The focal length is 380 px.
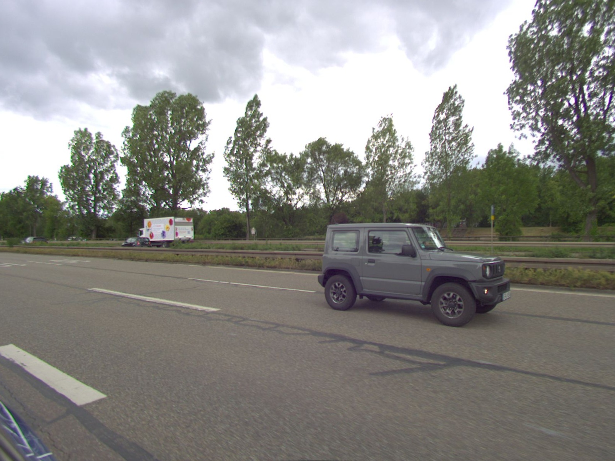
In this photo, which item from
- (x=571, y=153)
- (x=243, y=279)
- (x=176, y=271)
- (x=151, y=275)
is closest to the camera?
(x=243, y=279)

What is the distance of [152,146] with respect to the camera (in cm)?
6531

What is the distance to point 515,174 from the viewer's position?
1338 inches

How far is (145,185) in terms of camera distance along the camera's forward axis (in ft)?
227

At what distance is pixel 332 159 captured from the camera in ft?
140

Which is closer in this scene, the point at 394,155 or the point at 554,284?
the point at 554,284

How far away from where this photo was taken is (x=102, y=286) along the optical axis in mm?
11220

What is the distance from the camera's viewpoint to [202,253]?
20.3 m

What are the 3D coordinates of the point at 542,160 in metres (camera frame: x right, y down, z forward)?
(20.52, -5.92, 32.81)

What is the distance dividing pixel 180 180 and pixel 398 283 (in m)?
57.5

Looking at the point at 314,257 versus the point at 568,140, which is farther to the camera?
the point at 568,140

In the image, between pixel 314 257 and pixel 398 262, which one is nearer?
pixel 398 262

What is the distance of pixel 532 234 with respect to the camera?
28820 mm

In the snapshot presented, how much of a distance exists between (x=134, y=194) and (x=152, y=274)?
60.1 metres

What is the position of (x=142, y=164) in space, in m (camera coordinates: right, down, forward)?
(-26.80, -10.38, 62.97)

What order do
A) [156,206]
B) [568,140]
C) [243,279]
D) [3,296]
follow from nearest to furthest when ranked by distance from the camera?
[3,296] < [243,279] < [568,140] < [156,206]

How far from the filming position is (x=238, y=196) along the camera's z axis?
1989 inches

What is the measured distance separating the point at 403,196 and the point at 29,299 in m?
37.6

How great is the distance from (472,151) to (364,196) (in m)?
14.8

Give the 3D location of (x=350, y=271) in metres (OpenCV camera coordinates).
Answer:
(0.84, 0.76, 7.39)

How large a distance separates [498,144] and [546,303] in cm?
3244

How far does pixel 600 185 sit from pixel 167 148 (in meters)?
53.0

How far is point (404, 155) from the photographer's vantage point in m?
39.1
